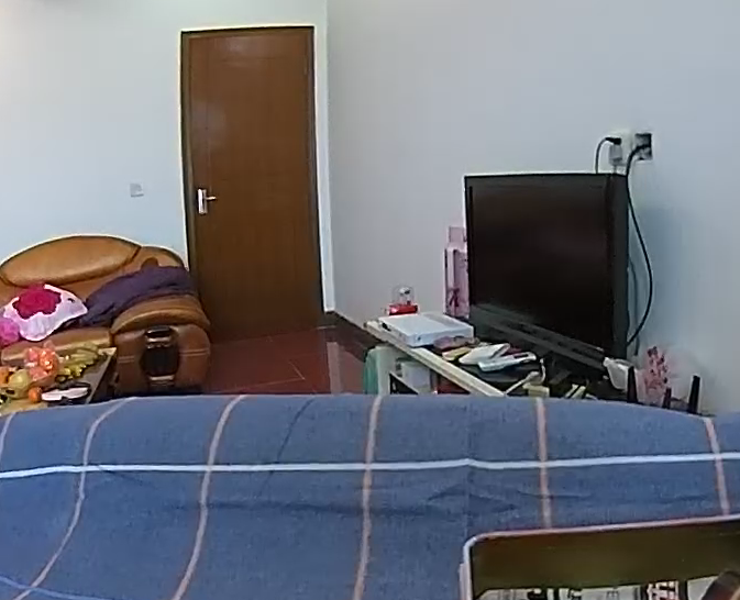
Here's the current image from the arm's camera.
What's the length of the vector from the point at (x=541, y=364) to the blue checked tablecloth at pixel (x=307, y=534) (m)? Just the number.
1.51
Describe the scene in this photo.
This is a room with pale walls, a closed wooden door and a reddish tiled floor. A tan leather sofa with clothes or fabric on it is on the left, and a flat screen stands on a cluttered surface on the right. Blue fabric with white and orange lines stretches across the foreground.
Which is the more distant of the point at (x=47, y=214) and the point at (x=481, y=478)?
point at (x=47, y=214)
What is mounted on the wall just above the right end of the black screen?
A power outlet with plugs in it
distance camera the point at (x=175, y=126)
Give it in m. Just the number.
4.20
How far off is the blue checked tablecloth at pixel (x=307, y=534) from whoever took this picture (m)? Just the number.
0.32
